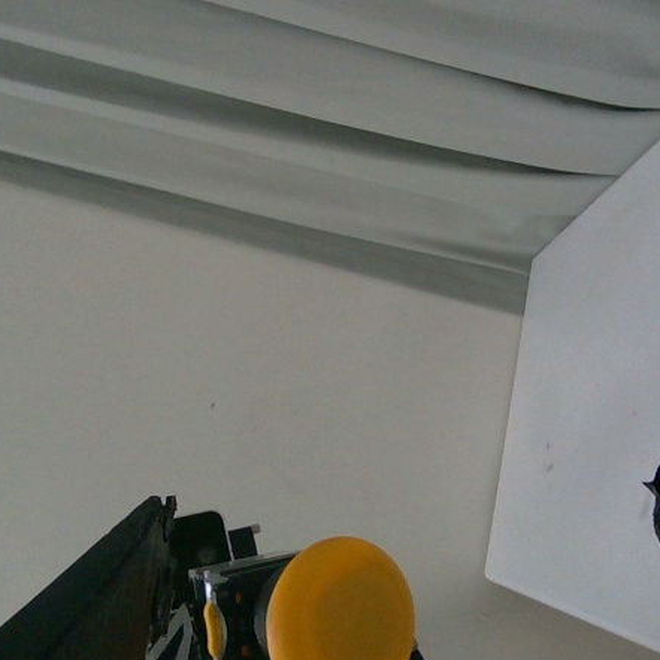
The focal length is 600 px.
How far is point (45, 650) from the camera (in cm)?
6.5
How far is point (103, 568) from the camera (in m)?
0.077
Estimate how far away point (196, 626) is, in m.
0.171
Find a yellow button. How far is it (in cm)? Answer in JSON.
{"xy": [341, 618], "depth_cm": 12.6}
